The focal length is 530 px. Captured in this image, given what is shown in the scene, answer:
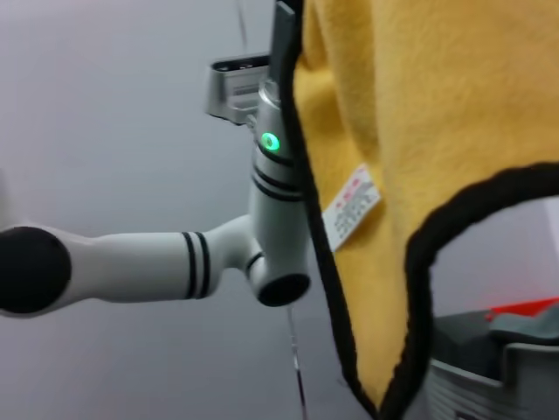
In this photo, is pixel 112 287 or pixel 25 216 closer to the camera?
pixel 112 287

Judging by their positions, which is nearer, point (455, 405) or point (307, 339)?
point (455, 405)

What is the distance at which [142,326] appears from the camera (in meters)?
0.676

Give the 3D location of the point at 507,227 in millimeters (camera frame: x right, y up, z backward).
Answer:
(312, -21, -747)

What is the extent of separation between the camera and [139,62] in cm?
72.2

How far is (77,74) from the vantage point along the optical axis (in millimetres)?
712

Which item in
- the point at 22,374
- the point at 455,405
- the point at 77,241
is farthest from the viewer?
the point at 22,374

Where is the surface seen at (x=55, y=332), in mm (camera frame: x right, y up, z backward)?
(-287, -151, -666)

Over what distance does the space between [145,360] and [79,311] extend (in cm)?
10.5

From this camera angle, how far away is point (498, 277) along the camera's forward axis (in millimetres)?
736

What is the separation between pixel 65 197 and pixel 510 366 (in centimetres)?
55.4

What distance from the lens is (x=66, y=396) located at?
655 millimetres

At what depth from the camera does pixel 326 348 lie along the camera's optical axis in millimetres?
694

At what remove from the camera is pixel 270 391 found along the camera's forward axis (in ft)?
2.223

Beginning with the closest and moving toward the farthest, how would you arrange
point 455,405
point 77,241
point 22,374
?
point 77,241, point 455,405, point 22,374

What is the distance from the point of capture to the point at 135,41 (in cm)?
72.5

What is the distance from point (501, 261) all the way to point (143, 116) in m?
0.529

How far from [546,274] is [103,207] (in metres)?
0.610

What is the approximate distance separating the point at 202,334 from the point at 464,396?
325 mm

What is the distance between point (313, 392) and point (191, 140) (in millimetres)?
367

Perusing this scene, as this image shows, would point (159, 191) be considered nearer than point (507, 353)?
No

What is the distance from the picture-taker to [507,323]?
1.888 ft

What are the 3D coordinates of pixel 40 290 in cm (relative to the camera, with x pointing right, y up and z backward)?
(-16.5, -5.3, -36.0)
